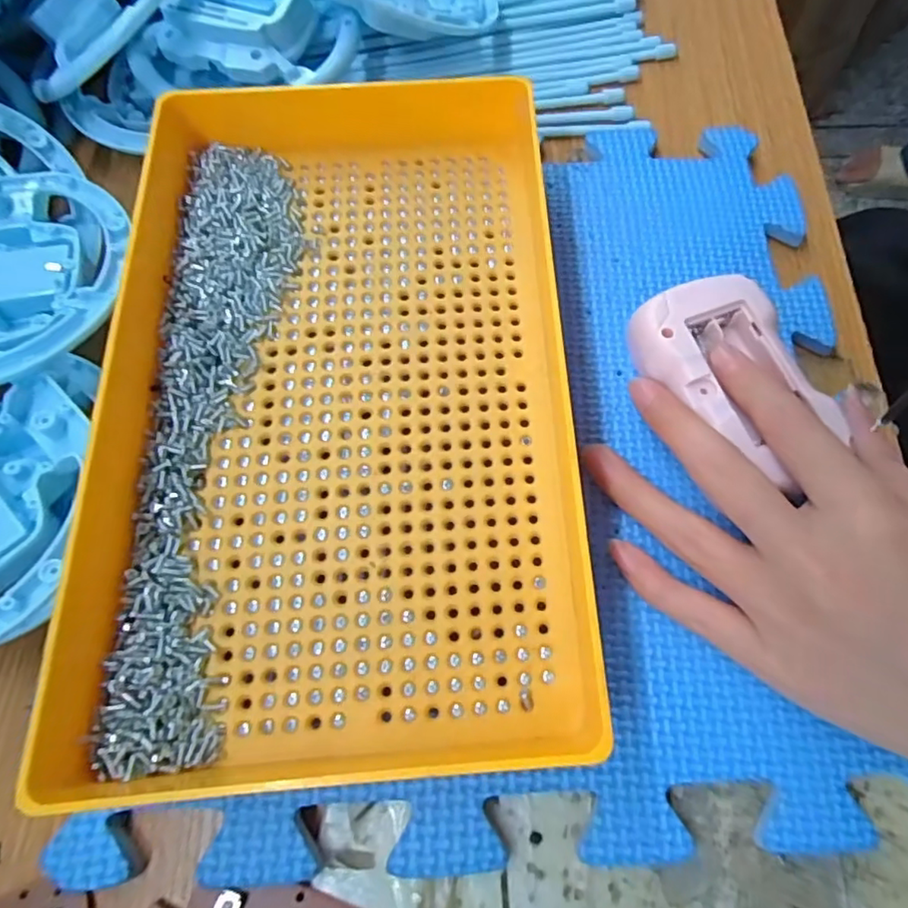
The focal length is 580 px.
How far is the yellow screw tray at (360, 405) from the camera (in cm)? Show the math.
Edge pixels: (319, 86), (319, 785)
Actual size: about 24.7 cm
Apparent size = 785 - 86 = 699 px
Distance from the camera = focal length * actual size / apparent size = 580 * 24.7 / 699 = 20.5 cm
